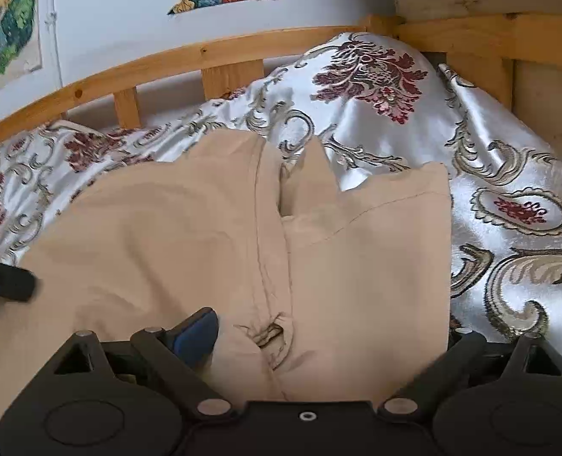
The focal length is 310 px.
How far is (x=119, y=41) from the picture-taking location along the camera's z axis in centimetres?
54.6

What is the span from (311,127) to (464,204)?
7.49 inches

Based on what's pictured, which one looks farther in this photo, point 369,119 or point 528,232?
point 369,119

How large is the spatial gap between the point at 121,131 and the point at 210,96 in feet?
0.618

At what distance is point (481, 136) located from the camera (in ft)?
0.806

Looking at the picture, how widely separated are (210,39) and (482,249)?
2.104 ft

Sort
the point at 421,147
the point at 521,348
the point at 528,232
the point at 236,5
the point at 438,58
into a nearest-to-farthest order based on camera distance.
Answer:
the point at 521,348
the point at 528,232
the point at 421,147
the point at 438,58
the point at 236,5

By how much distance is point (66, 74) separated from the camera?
0.560 metres

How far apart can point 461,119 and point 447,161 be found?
0.080 metres

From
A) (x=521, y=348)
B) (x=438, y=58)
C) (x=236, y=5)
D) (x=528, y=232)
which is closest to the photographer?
(x=521, y=348)

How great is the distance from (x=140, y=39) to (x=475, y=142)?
2.160 ft

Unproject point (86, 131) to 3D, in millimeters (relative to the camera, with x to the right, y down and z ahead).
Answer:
(-420, -207, 568)

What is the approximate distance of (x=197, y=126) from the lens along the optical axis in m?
0.437

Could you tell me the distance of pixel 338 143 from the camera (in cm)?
28.6

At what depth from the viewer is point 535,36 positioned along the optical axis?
190 mm

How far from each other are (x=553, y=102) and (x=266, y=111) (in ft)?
1.132

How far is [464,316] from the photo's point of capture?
10.1 cm

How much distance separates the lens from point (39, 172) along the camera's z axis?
47.9 cm

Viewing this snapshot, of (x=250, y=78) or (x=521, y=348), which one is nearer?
(x=521, y=348)

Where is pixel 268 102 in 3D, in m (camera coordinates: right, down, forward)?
(-0.019, -0.169, 0.409)

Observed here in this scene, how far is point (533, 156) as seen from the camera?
0.196 m

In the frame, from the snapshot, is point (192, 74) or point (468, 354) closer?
point (468, 354)

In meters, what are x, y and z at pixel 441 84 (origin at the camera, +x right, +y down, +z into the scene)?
(0.206, -0.191, 0.349)
